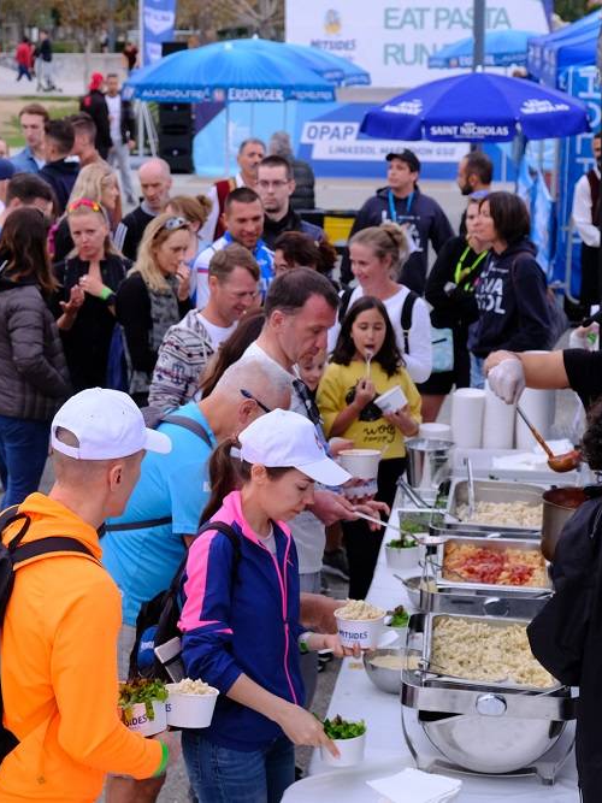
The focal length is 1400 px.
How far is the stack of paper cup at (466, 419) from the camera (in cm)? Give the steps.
Edge pixels: (470, 388), (464, 450)
True size ≈ 28.0 cm
Size in pixels = √((470 − 464)² + (450 − 388)²) = 62 px
Depth = focal length × true size / size in pixels = 1400 × 28.0 / 62 = 632.3 cm
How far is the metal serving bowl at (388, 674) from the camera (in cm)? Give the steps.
Edge pixels: (362, 661), (421, 661)
True size ≈ 16.2 cm
Size in pixels = 421 − 362 = 59 px
Depth = focal length × true size / size in pixels = 1400 × 16.2 / 59 = 384.4 cm
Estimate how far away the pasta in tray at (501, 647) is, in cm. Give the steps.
Edge pixels: (427, 666), (558, 683)
True size ≈ 35.2 cm
Size in pixels = √((558 − 427)² + (683 − 666)²) = 132 px
Depth = focal length × true size / size in pixels = 1400 × 35.2 / 132 = 373.3 cm
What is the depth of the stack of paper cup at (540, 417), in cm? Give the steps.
Edge pixels: (539, 389), (531, 450)
True size ≈ 27.5 cm
Size in pixels = √((539 − 531)² + (450 − 389)²) = 62 px
Depth = focal length × true size / size in pixels = 1400 × 27.5 / 62 = 621.0 cm
